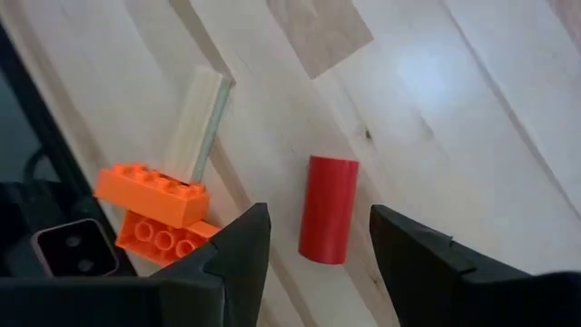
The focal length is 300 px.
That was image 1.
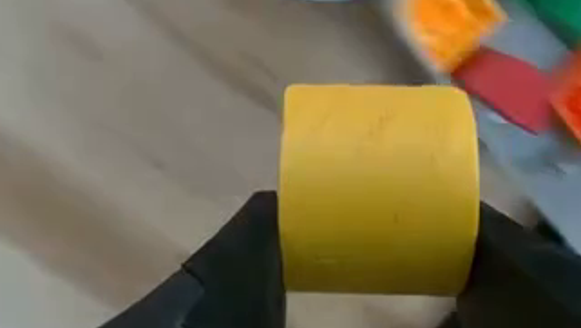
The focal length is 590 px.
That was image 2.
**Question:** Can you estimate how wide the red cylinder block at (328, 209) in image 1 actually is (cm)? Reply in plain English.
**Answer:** For the red cylinder block at (328, 209) in image 1, the width is 2.7cm.

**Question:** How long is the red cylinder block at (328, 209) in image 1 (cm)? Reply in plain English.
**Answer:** At its longest, the red cylinder block at (328, 209) in image 1 measures roughly 5.9cm.

